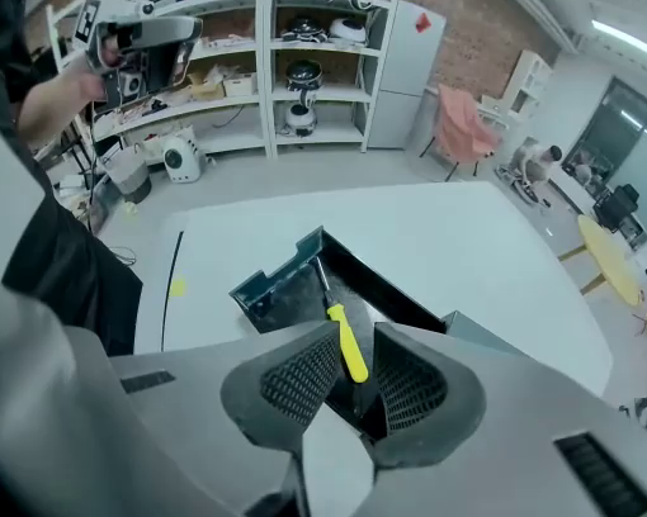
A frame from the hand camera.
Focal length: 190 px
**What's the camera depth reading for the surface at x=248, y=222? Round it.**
about 1 ft

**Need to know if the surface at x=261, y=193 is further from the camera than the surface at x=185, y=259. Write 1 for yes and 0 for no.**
1

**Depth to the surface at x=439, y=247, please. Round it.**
about 1 ft

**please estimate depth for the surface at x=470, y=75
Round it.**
about 5 ft

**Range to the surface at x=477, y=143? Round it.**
about 5 ft

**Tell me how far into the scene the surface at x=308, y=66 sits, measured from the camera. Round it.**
about 4 ft

